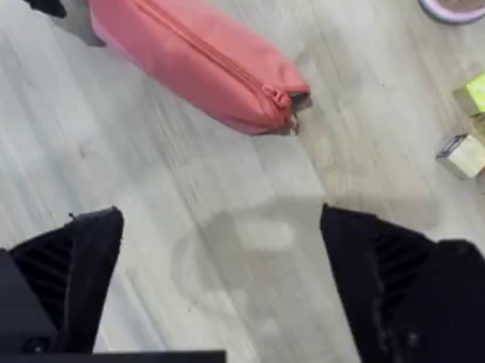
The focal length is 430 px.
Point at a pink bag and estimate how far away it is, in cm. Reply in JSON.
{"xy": [197, 51], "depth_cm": 35.6}
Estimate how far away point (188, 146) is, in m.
0.45
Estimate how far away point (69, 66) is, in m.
0.46
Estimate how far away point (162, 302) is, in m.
0.46
